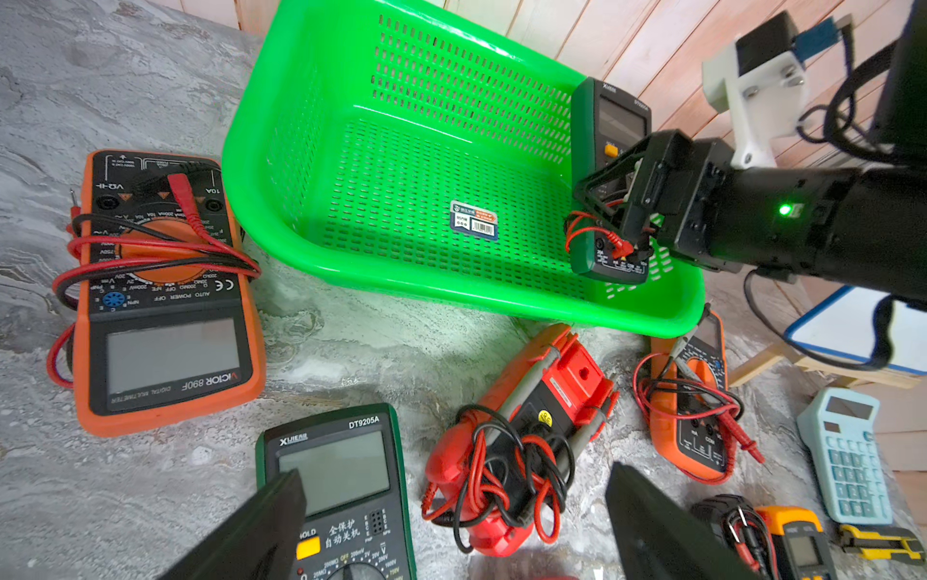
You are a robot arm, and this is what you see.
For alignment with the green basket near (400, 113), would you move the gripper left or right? left
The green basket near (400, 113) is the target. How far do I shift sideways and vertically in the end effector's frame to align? 5.9 centimetres left; 9.5 centimetres up
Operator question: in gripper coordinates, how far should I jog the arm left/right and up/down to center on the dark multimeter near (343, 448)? 7.2 centimetres left; 8.6 centimetres down
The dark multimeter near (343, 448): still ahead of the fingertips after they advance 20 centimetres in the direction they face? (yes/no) no
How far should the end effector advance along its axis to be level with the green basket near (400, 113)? 33.5 centimetres
